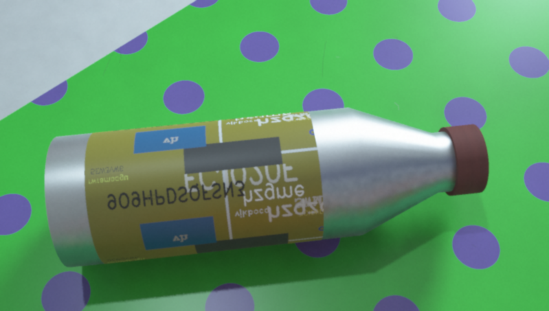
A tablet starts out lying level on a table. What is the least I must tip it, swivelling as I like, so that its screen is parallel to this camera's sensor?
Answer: 30 degrees
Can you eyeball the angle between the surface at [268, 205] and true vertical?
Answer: 40 degrees
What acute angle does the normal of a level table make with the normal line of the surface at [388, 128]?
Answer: 30 degrees
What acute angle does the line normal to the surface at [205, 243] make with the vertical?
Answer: 83 degrees
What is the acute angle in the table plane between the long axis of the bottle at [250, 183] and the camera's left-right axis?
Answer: 7 degrees
